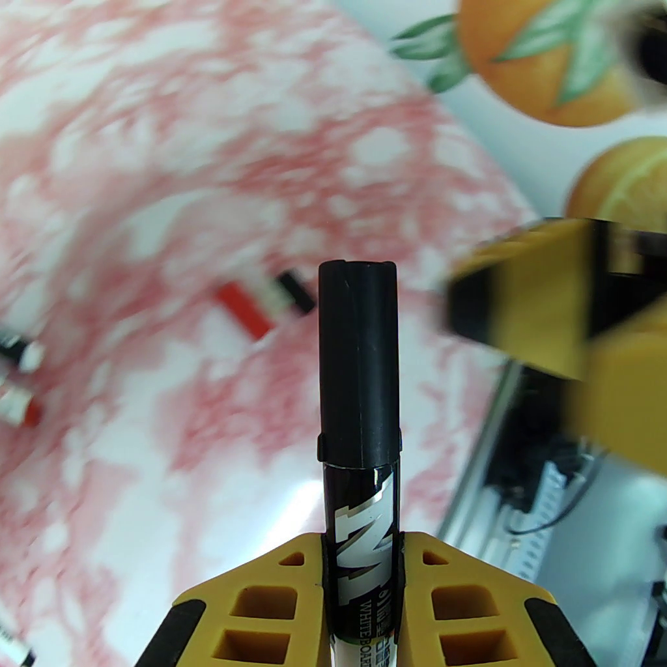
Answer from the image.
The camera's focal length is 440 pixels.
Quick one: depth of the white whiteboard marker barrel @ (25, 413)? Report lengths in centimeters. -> Close to 16.0 cm.
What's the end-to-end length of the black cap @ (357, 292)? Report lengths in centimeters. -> close to 3.7 cm
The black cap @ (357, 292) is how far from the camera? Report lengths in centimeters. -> Approximately 7.8 cm.
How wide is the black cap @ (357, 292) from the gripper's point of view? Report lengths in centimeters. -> 1.4 cm
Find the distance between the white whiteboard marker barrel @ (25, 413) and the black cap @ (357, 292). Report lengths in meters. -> Best guess: 0.187 m.
